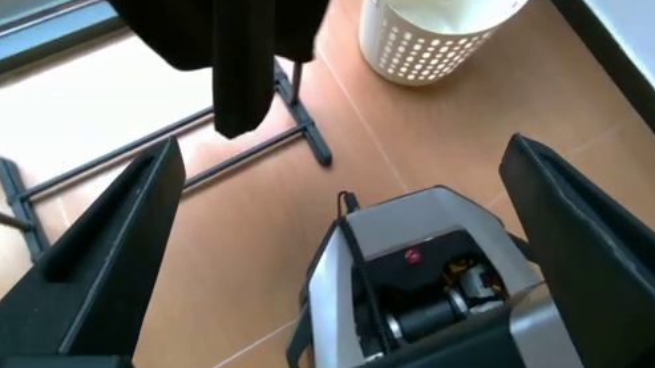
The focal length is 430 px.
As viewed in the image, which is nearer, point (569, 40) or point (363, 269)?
point (363, 269)

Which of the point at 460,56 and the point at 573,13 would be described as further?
the point at 573,13

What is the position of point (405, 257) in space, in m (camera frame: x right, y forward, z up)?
(0.166, 0.928, -0.155)

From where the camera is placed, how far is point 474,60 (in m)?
1.41

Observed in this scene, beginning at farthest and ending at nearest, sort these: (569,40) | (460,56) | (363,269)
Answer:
1. (569,40)
2. (460,56)
3. (363,269)

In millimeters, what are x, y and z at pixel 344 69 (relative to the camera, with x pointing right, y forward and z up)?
(53, 1340, 359)

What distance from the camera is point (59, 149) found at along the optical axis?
1.16 metres

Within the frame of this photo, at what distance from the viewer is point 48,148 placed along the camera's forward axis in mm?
1152

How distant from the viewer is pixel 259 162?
4.024ft

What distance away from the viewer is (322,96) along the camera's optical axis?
130.7cm

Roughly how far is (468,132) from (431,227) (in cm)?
51.1

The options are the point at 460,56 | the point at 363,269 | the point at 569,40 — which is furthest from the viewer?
the point at 569,40

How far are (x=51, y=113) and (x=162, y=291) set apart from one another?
0.60m

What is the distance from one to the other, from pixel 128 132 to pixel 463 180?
38.70 inches

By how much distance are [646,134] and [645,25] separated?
1.136 feet

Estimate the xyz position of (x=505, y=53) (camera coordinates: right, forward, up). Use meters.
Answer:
(0.596, 1.441, 0.437)

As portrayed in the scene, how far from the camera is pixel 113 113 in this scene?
120.6 centimetres

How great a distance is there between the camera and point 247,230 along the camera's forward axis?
1172 mm

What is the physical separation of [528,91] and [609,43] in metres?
0.34

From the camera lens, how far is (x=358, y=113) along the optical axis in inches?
51.43

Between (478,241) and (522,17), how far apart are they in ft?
3.11

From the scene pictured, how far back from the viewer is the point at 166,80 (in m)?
1.25
